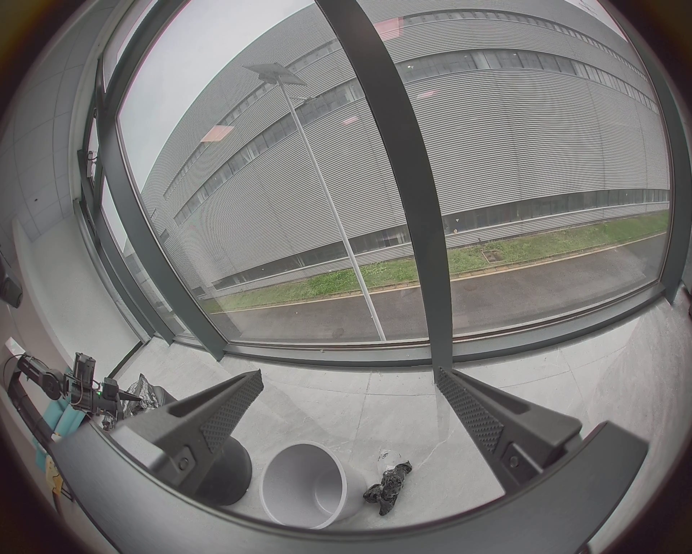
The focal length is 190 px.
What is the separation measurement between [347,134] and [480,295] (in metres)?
0.667

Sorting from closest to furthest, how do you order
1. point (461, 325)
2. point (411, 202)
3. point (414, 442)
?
point (411, 202), point (414, 442), point (461, 325)

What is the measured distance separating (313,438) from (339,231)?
76.9 centimetres

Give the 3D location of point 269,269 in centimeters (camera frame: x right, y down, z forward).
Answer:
(-33.0, -2.9, 76.1)

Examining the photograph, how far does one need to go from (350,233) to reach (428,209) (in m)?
0.299

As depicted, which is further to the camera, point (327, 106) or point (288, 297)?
point (288, 297)

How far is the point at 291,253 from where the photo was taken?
68.8cm

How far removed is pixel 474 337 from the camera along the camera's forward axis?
62.8 cm

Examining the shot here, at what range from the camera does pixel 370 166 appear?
18.10 inches

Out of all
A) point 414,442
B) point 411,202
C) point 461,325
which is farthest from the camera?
point 461,325

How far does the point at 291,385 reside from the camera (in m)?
0.830

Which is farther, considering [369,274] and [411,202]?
[369,274]

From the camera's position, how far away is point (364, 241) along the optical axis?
59.2cm

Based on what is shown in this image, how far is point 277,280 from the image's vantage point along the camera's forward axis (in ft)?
2.564

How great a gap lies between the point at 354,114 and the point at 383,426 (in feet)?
3.160

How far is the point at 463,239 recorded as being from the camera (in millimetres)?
508

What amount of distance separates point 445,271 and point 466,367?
48.0 centimetres

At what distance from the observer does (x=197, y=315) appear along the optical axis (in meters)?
1.043

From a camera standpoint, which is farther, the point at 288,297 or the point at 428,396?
the point at 288,297

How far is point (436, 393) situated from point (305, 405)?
0.543 meters

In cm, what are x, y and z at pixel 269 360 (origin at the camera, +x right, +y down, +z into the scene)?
(-46.9, 51.1, 103.1)

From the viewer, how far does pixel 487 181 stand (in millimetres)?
403

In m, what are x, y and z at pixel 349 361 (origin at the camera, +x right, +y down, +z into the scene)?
(0.015, 0.384, 0.800)
